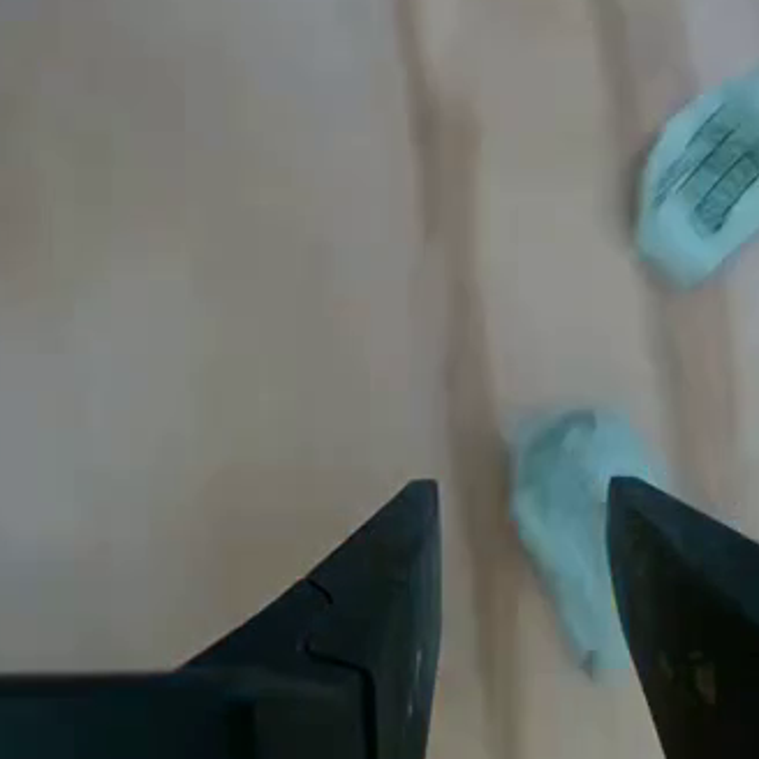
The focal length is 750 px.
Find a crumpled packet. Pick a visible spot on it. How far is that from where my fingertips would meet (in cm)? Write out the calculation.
Where the fingertips would meet: at (519, 502), depth ≈ 11.0 cm
Crumpled packet: at (565, 514), depth ≈ 14.7 cm
Forward = object depth - fingertip depth = 14.7 - 11.0 = 3.7 cm
Right of the fingertips ≈ 1.3 cm
Down from the fingertips ≈ 0.9 cm
Straight-line distance = sqrt(forward^2 + right^2 + down^2) = sqrt(3.7^2 + 1.3^2 + 0.9^2) = 4.0 cm
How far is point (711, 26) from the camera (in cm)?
18.1
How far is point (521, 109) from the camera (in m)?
0.163
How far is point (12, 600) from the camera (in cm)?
12.3
